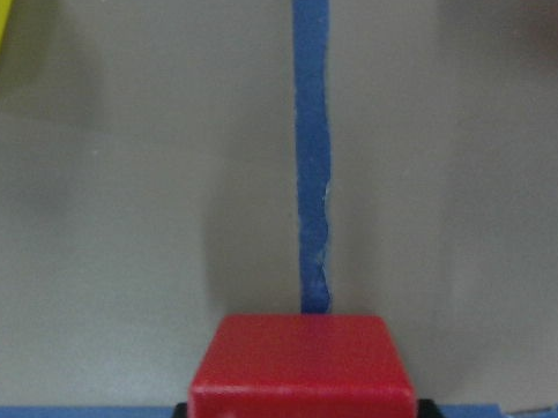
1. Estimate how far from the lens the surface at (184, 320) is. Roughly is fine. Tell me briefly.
Roughly 16cm.
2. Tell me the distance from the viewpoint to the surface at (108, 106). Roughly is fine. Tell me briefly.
16cm or so.
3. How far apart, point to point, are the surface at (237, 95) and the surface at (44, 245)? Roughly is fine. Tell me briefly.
Around 8cm.
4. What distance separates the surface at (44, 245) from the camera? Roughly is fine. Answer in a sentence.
I'd say 16cm.
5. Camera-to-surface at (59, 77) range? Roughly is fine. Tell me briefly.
Around 16cm.
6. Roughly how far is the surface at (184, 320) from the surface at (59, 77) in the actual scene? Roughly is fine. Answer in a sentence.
I'd say 8cm.
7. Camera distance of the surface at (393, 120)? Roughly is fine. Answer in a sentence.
Its depth is about 15cm.
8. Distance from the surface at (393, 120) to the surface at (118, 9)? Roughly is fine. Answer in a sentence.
It's about 8cm.
